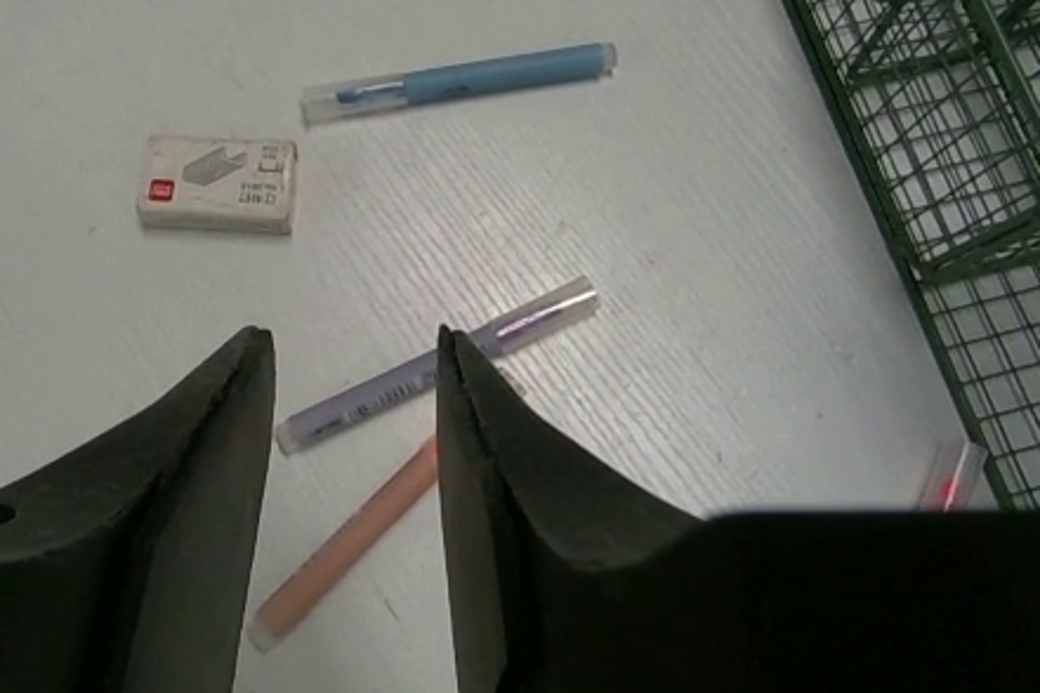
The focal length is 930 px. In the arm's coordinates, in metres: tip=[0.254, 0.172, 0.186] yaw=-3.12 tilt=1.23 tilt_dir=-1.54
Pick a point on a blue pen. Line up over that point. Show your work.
Blue pen: pixel (442, 83)
Spot straight below the gripper: (386, 472)
Gap right in the picture ≈ 0.021 m
Gap up in the picture ≈ 0.142 m
Picture right, in the arm's axes = (cos(yaw), sin(yaw)) = (cos(-3.12), sin(-3.12)) = (-1.000, -0.022)
Picture up, in the arm's axes = (-sin(yaw), cos(yaw)) = (0.022, -1.000)
Move = gap right · picture right + gap up · picture up = 0.021 · (-1.000, -0.022) + 0.142 · (0.022, -1.000) = (-0.018, -0.142) m
New position = tip + move = (0.254, 0.172) + (-0.018, -0.142) = (0.236, 0.030) m
Distance to move = √((-0.018)² + (-0.142)²) = 0.143 m
Lined up to begin with (within 0.02 m)? 0.143 ≥ 0.02, so no
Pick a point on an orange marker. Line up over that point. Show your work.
Orange marker: pixel (284, 611)
Spot straight below the gripper: (386, 472)
Gap right in the picture ≈ -0.032 m
Gap up in the picture ≈ -0.044 m
Picture right, in the arm's axes = (cos(yaw), sin(yaw)) = (cos(-3.12), sin(-3.12)) = (-1.000, -0.022)
Picture up, in the arm's axes = (-sin(yaw), cos(yaw)) = (0.022, -1.000)
Move = gap right · picture right + gap up · picture up = -0.032 · (-1.000, -0.022) + (-0.044) · (0.022, -1.000) = (0.031, 0.045) m
New position = tip + move = (0.254, 0.172) + (0.031, 0.045) = (0.285, 0.217) m
Distance to move = √(0.031² + 0.045²) = 0.055 m
Lined up to begin with (within 0.02 m)? 0.055 ≥ 0.02, so no
